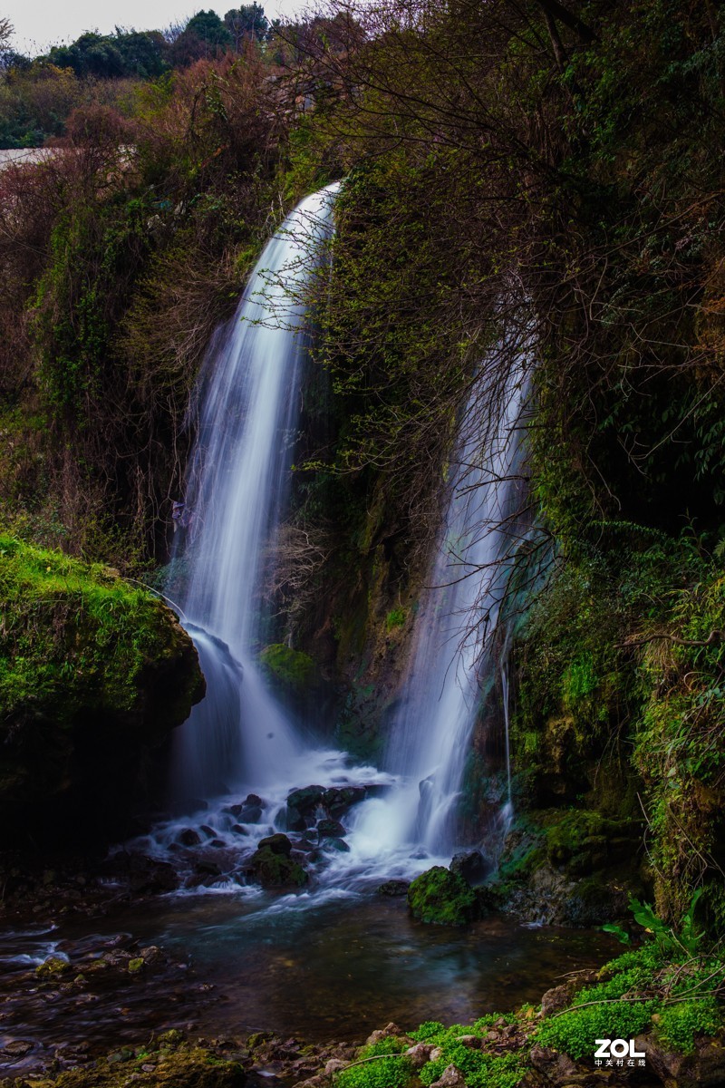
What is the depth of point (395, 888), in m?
6.773
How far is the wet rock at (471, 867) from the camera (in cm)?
671.1
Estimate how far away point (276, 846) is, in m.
7.660
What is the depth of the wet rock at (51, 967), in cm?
537.5
